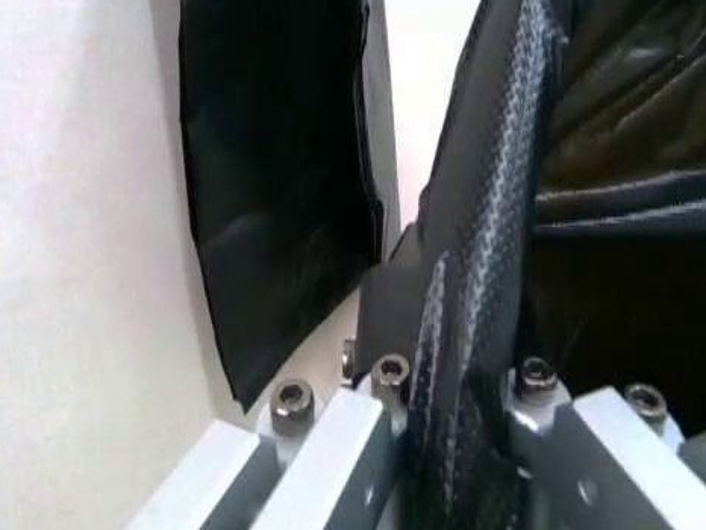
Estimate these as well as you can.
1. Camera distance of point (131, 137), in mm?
The camera is 344 mm from point (131, 137).
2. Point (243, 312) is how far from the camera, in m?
0.371 m.
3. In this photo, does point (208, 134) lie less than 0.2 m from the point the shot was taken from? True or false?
False.
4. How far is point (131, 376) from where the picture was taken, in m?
I'd say 0.396 m.
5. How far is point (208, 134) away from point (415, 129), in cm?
Best guess: 23.1 cm.
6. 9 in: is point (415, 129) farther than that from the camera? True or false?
True.
